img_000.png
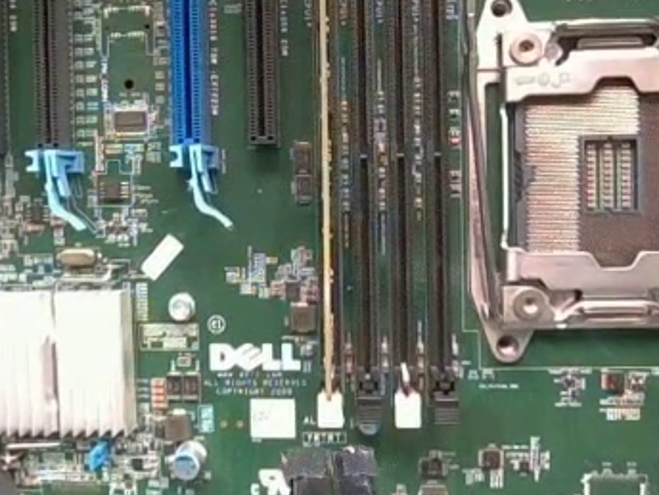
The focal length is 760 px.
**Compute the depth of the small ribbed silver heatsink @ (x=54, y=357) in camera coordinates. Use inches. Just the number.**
8.5

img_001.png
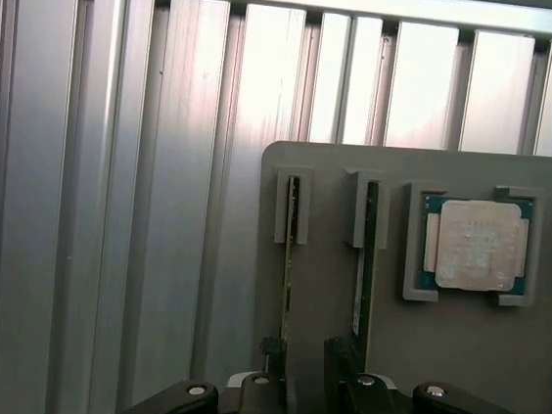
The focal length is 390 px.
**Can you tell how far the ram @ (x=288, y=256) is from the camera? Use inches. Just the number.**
6.9

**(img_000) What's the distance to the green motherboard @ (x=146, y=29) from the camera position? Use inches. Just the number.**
8.5

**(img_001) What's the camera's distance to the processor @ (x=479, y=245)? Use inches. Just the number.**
7.2

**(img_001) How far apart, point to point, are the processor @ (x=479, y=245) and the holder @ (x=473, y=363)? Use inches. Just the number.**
2.6

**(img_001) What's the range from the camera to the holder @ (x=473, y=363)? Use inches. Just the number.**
7.8

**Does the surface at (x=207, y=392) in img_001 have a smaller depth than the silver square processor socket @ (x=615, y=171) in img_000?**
yes

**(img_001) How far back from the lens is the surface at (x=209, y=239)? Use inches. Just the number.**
8.1

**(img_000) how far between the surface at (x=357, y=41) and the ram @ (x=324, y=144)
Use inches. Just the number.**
1.2

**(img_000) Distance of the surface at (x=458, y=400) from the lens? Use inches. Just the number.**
7.9

